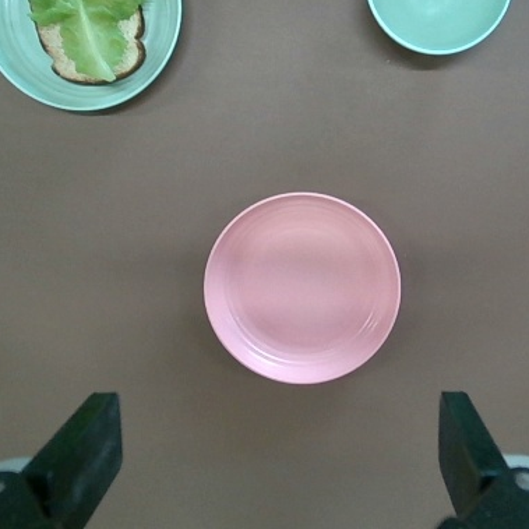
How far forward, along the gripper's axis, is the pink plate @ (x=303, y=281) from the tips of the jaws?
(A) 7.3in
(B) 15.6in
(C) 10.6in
B
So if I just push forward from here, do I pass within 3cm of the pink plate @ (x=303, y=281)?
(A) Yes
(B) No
B
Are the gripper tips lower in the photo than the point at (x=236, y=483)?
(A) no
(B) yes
A
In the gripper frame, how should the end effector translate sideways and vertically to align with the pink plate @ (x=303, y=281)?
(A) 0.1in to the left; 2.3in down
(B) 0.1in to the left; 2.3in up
A
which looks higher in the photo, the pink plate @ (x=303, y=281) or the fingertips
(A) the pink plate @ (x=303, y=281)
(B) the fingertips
A
